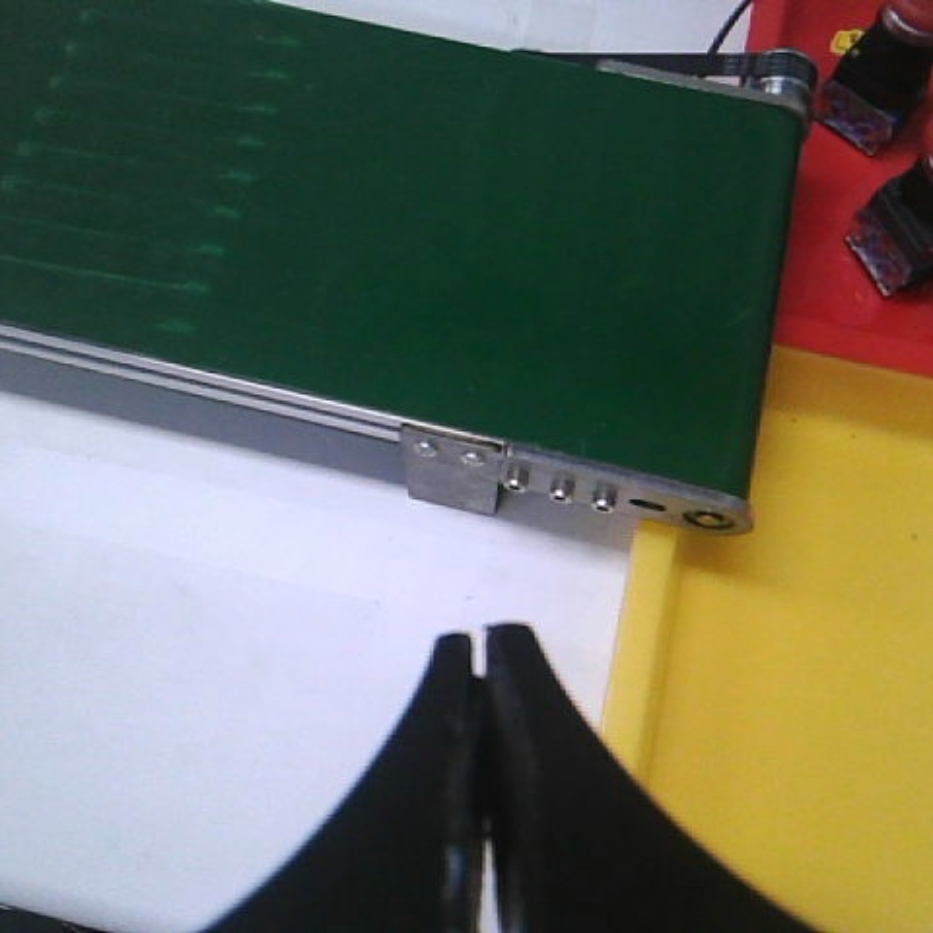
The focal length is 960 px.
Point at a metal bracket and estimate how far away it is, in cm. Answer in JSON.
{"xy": [449, 467], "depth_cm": 31.8}
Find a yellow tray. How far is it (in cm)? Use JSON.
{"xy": [860, 685], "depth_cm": 34.0}
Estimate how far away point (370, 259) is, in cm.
32.0
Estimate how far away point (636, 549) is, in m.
0.33
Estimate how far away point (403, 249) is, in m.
0.32
